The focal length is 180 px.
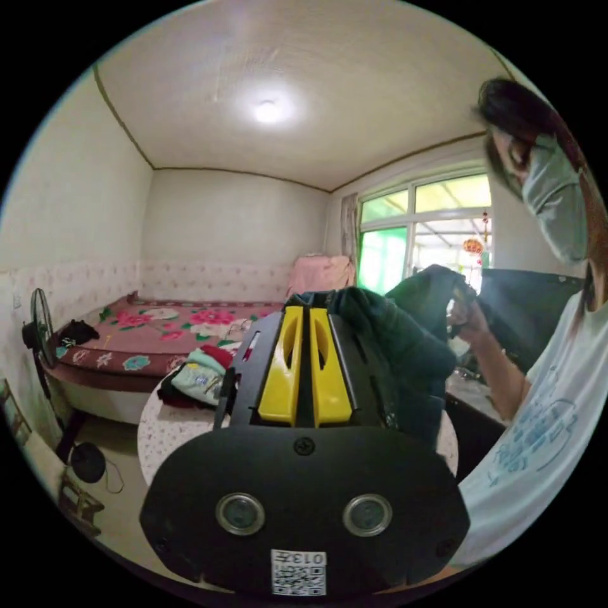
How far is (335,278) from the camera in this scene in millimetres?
2219

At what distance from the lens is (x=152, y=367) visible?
2.502 ft

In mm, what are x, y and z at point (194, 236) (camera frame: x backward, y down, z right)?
(-2230, -1073, -1677)

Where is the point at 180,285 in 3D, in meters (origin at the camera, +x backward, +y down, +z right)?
(-2.264, -0.348, -1.899)

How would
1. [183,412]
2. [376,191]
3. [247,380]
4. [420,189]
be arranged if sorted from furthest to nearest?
[376,191]
[420,189]
[183,412]
[247,380]

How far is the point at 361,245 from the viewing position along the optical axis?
2440 millimetres

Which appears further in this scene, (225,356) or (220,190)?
(220,190)

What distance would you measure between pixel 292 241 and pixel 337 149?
1587 millimetres

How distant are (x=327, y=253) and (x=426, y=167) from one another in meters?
2.000

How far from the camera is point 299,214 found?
278.5cm

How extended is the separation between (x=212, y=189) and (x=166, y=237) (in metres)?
1.011

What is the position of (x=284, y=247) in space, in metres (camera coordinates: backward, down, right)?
(-2.833, -1.000, -0.372)

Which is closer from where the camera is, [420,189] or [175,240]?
[420,189]

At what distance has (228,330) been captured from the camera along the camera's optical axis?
4.970 ft

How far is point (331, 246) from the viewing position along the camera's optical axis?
112.37 inches

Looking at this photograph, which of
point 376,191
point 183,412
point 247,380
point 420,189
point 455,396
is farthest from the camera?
point 376,191

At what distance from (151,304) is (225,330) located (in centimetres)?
147.9

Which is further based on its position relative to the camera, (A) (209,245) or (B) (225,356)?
(A) (209,245)

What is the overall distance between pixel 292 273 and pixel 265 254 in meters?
0.542

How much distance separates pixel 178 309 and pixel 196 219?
1375 mm

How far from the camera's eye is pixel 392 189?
1.848 m

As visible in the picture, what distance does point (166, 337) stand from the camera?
114.1 cm

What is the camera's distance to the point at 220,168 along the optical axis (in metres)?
2.040
